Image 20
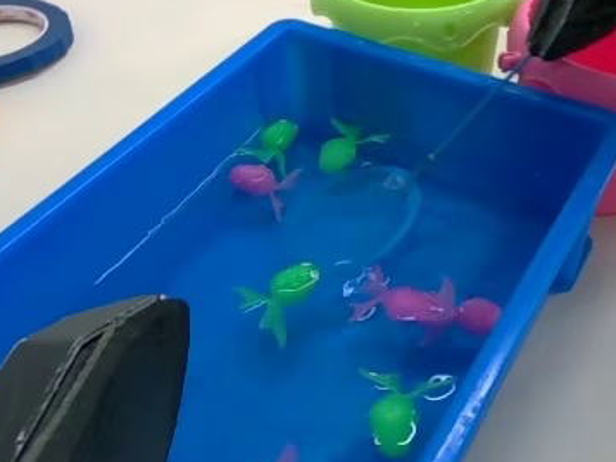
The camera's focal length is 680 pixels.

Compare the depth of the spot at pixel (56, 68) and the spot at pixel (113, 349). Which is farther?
spot at pixel (56, 68)
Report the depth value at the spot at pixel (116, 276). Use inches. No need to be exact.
12
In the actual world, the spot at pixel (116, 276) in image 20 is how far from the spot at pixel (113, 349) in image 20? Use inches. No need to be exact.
9
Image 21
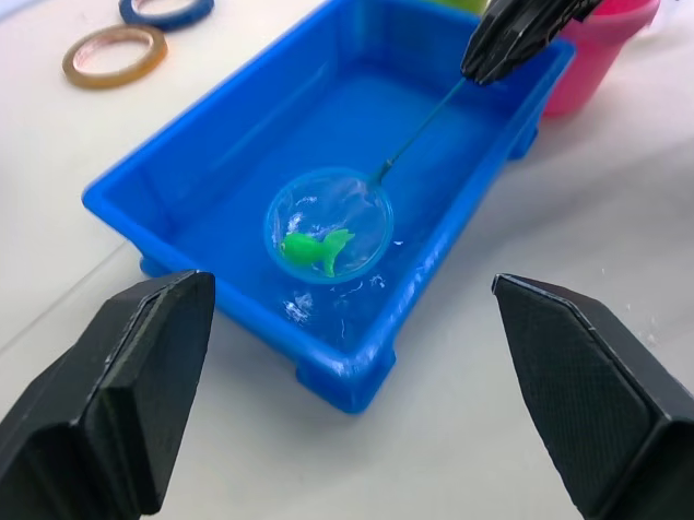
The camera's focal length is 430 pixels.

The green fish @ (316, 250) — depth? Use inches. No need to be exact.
10
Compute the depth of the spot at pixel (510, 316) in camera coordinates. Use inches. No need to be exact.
4
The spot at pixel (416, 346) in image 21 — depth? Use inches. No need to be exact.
9
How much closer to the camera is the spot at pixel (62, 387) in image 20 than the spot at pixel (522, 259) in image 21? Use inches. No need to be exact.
8
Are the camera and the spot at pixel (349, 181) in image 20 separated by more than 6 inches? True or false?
true
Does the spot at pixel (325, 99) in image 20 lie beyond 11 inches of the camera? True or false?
true
